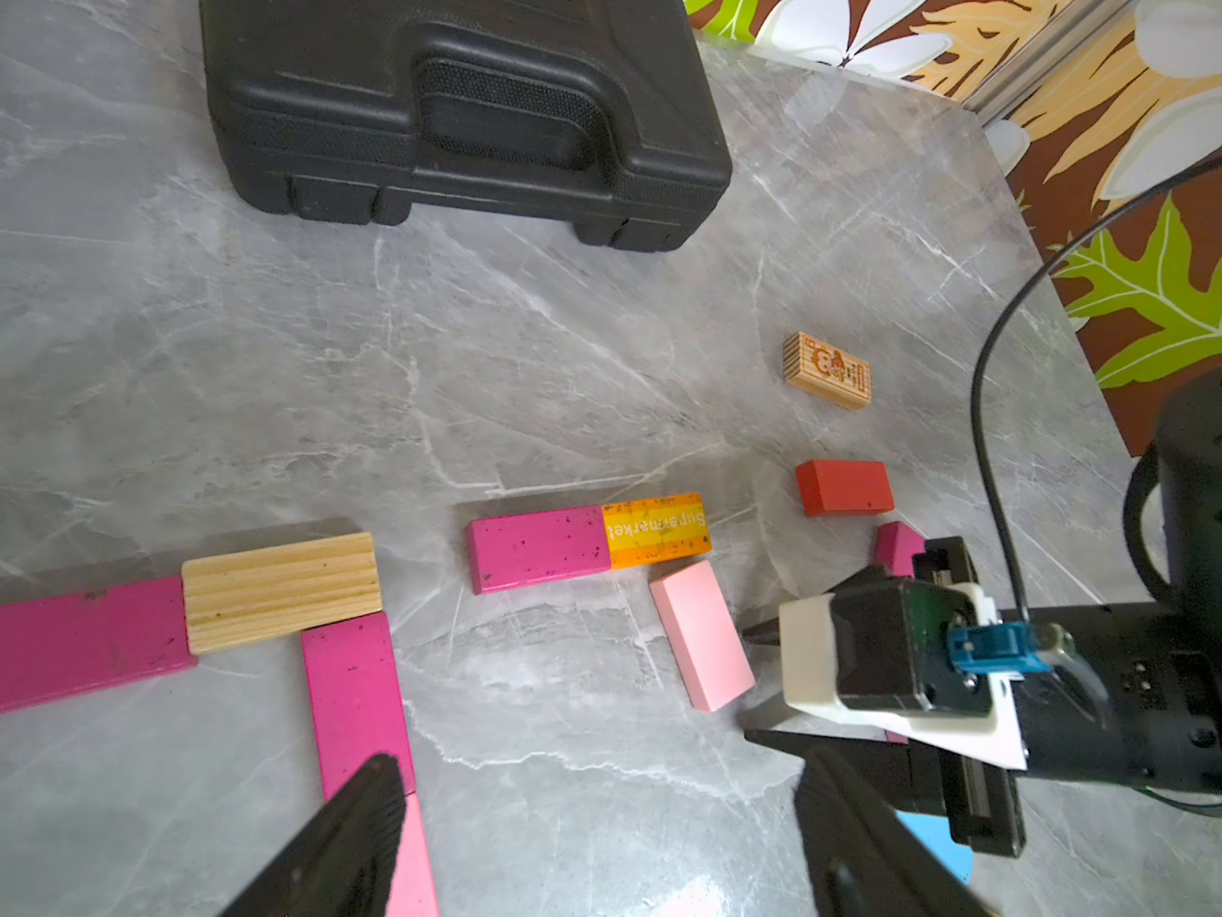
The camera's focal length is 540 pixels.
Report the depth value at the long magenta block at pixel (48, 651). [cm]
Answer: about 16.1 cm
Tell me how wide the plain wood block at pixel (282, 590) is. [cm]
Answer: about 2.9 cm
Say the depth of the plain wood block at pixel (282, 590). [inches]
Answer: about 7.5 in
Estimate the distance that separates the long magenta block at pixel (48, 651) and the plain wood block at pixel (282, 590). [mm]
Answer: about 61 mm
